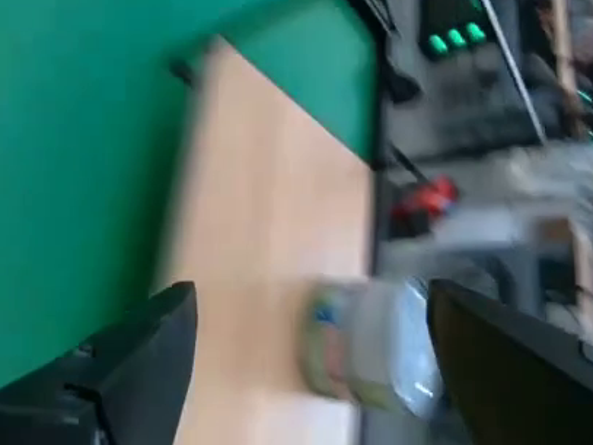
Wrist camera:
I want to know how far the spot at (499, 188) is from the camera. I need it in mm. Around 4057 mm
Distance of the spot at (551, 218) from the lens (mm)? Around 3828 mm
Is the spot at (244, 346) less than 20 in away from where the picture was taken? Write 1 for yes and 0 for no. 1
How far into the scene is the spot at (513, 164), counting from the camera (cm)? Around 397.3 cm
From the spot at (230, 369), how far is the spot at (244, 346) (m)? Around 0.016 m
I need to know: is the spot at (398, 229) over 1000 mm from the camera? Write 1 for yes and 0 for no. 1
